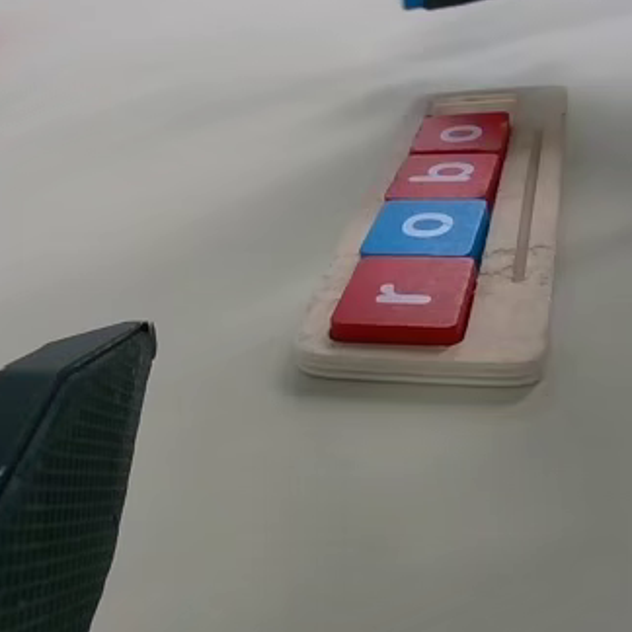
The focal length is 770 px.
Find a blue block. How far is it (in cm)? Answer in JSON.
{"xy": [410, 229], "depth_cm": 19.8}
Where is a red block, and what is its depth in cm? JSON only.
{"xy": [441, 174], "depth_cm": 22.3}
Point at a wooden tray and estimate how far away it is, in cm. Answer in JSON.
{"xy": [502, 352], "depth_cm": 16.0}
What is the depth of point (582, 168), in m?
0.235
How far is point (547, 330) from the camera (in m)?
0.164
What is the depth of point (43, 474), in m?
0.067
